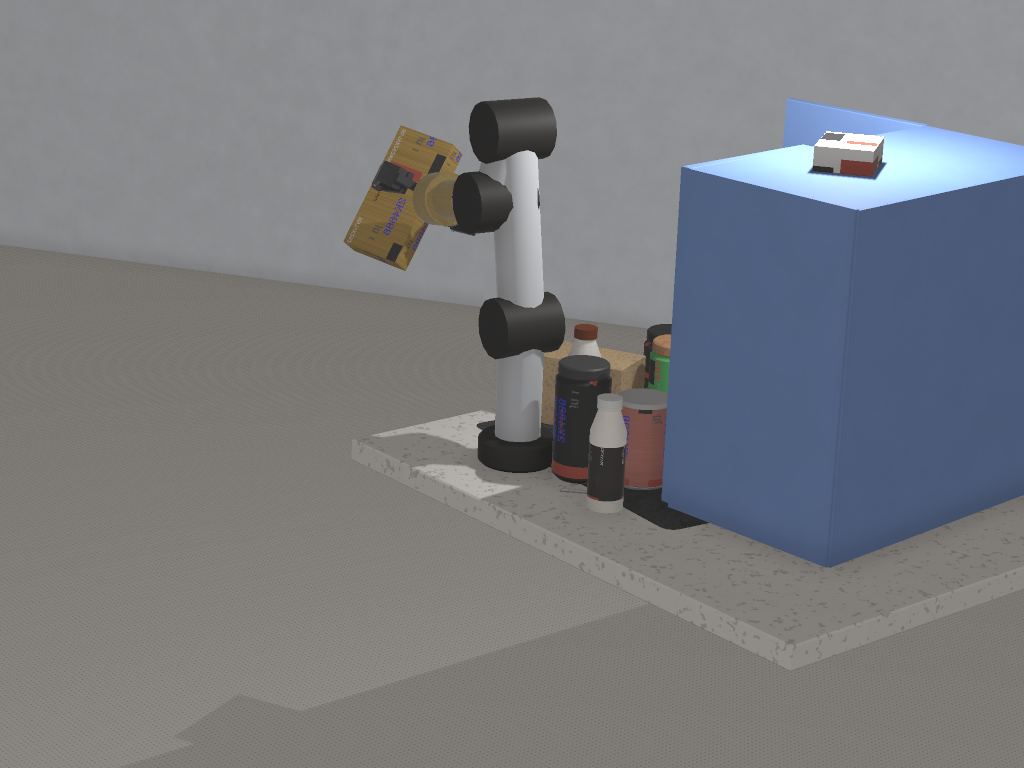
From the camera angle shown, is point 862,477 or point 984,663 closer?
point 862,477

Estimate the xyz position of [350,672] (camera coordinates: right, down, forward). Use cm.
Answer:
(-26.5, 47.4, 377.5)

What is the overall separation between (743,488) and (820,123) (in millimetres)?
617

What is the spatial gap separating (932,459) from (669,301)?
3040mm

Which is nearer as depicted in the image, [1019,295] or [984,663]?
[1019,295]

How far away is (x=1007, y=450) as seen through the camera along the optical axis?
9.185ft

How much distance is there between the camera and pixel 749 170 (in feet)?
8.678

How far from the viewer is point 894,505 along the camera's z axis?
2.659 metres

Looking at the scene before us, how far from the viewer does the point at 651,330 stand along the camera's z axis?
3.106 meters

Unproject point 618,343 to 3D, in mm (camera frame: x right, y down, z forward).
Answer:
(261, -99, 5620)

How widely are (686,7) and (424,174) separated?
8.390 feet

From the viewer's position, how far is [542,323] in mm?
2821

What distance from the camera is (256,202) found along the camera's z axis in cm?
601.1

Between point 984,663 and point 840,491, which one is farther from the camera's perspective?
point 984,663

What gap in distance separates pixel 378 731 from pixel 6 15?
3.156 m

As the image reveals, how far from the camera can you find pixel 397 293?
5952mm

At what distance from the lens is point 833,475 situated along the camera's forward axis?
2.567m

